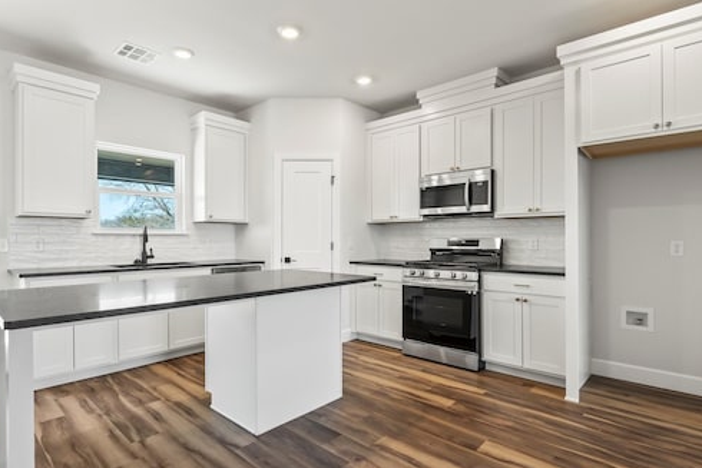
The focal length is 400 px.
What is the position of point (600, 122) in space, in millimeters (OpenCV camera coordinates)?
(1770, -801, 2942)

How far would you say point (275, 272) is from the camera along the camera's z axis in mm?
3103

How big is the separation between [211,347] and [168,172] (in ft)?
8.33

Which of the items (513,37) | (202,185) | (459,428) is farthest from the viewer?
(202,185)

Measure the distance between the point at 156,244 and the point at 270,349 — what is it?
2510mm

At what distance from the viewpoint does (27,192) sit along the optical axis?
10.5 ft

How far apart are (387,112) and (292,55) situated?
199 centimetres

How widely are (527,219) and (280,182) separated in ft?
8.66

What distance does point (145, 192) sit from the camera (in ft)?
14.0

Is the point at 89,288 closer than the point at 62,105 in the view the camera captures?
Yes

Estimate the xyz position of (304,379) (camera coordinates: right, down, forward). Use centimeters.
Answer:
(-32, 99, 272)

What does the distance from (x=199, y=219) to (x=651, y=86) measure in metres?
4.19

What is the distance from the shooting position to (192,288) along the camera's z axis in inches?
85.1

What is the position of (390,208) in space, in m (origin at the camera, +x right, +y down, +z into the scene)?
(0.45, -0.31, 4.74)

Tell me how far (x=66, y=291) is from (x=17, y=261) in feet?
6.16

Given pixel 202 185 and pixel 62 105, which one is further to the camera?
pixel 202 185

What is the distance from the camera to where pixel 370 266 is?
14.9ft

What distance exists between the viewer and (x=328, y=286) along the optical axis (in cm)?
268

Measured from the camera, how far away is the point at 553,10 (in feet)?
9.59

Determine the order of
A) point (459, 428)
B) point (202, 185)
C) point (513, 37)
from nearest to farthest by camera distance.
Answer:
point (459, 428)
point (513, 37)
point (202, 185)

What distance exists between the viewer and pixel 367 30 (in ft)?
10.3

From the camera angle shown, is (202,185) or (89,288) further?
(202,185)

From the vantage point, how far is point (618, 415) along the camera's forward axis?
2.79m
